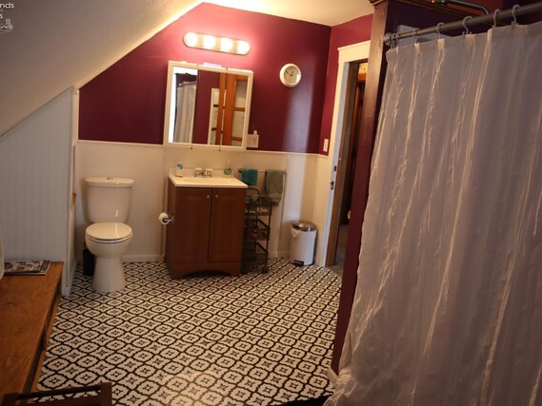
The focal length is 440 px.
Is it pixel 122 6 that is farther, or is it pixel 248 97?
pixel 248 97

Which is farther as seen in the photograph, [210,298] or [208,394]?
[210,298]

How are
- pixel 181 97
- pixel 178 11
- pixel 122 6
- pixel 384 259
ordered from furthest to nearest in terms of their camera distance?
pixel 181 97 > pixel 178 11 > pixel 384 259 > pixel 122 6

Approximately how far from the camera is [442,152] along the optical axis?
1.62m

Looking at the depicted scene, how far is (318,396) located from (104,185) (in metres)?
2.39

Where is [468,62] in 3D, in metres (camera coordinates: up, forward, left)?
(0.49, 1.53, -0.69)

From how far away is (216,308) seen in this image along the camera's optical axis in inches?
130

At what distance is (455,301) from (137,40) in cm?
258

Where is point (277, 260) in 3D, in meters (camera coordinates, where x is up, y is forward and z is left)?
(-0.59, 4.56, -0.07)

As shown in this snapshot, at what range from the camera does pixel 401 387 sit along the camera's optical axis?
185cm

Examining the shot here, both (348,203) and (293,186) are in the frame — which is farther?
(348,203)

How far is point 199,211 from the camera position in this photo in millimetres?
3725

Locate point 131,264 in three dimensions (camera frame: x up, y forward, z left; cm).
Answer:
(-56, 408, 127)

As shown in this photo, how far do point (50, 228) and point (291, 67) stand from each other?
8.26 ft

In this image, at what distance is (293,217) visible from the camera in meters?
4.62

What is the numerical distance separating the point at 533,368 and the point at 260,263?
10.4 feet

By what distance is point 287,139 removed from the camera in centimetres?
440

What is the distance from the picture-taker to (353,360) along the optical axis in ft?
6.75

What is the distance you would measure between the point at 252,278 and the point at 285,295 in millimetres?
441

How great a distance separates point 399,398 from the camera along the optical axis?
1.86 metres

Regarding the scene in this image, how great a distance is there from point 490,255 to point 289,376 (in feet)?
4.92

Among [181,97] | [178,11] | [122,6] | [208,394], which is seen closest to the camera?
[122,6]

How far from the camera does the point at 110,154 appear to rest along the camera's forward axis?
3.86 meters
